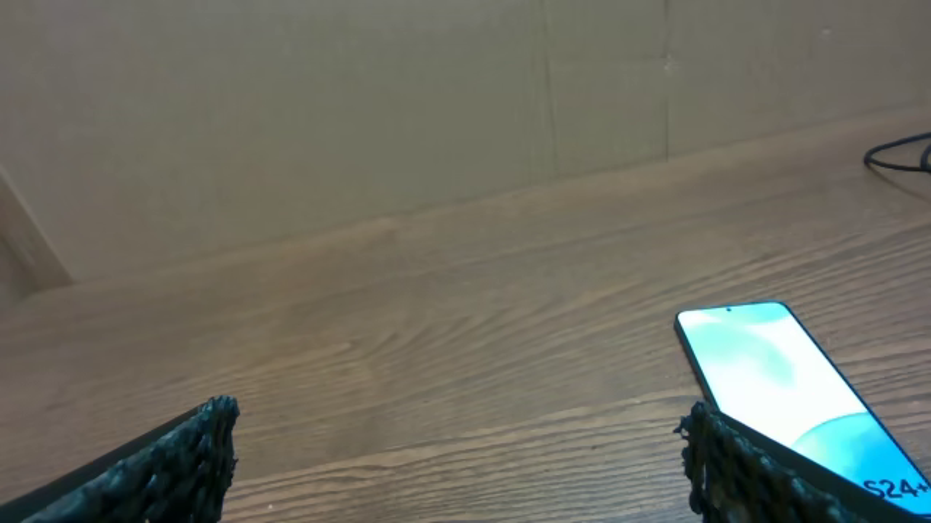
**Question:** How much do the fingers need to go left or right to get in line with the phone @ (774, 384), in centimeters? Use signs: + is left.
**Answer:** -18.2

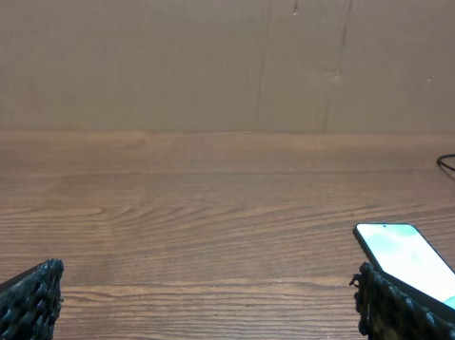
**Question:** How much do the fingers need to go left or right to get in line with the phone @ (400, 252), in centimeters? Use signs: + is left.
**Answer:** -20.8

